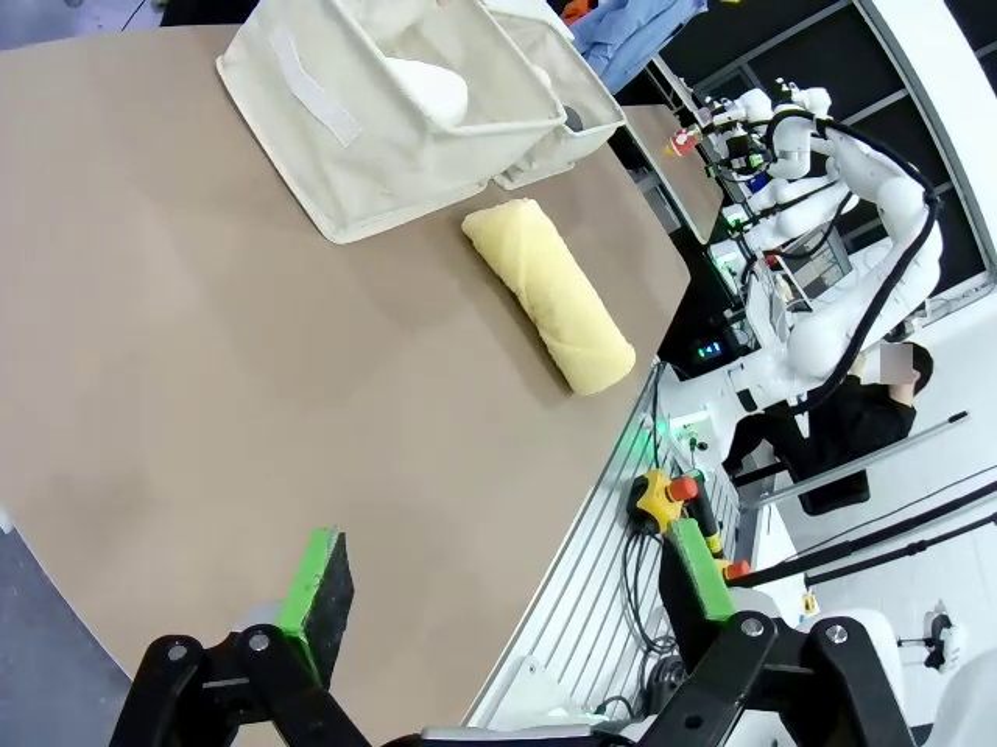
**Question:** how long is the thing, the yellow towel near (549, 293)
Reply in plain English.
**Answer:** The physical length of the yellow towel near (549, 293) comes to roughly 8.4 in.

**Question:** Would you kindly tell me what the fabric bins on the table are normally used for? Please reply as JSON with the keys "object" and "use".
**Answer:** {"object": "fabric bins", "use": "storing and organising household items"}

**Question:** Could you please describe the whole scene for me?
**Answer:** A gripper with green-edged jaws is held over a brown tabletop, where a rolled yellow item lies near cream-coloured fabric storage bins. In the background there are white robot arms and a person dressed in black who is seated.

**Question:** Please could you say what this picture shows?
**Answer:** It shows a robot workspace seen from above a gripper, with a table, some items on it and robotic equipment nearby.

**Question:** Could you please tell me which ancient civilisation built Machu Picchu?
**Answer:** The Inca civilisation

**Question:** Give your best guess for how wide the yellow towel near (549, 293) is. Reply in plain English.
**Answer:** Edge to edge, the yellow towel near (549, 293) spans 2.8 in.

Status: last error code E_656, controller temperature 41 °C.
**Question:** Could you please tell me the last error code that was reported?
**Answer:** The last error code reported was E_656.

